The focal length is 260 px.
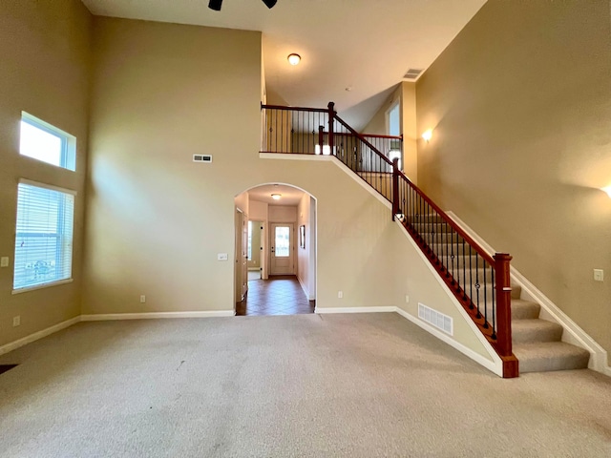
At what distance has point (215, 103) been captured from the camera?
16.0 feet

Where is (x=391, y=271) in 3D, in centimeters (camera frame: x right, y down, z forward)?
(170, 83, 507)

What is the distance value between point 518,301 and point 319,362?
2838 mm

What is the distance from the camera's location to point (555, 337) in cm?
306

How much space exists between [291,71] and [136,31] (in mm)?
3192

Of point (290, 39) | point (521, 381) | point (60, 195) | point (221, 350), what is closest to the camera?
point (521, 381)

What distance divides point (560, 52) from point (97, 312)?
7.76 meters

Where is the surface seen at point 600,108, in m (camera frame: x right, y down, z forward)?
(3.21, -1.31, 2.81)

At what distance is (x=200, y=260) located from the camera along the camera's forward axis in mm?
4703

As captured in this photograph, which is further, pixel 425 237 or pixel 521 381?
pixel 425 237

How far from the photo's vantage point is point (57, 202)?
402cm

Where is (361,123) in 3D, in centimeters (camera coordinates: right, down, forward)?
(201, -381, 933)

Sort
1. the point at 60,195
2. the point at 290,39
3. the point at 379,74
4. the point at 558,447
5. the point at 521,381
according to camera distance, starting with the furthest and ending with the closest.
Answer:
the point at 379,74 > the point at 290,39 > the point at 60,195 > the point at 521,381 > the point at 558,447

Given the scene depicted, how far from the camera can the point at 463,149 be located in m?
4.91

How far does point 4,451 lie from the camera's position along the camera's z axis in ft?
5.54

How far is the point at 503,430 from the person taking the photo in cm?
189

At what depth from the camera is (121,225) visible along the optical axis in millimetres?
4566

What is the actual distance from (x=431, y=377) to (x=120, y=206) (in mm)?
5300

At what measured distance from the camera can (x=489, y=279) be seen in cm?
385

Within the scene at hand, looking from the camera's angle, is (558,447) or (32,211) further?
(32,211)

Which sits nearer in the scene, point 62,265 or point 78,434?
point 78,434

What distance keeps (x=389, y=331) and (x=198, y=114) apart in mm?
5024

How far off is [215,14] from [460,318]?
20.4 feet
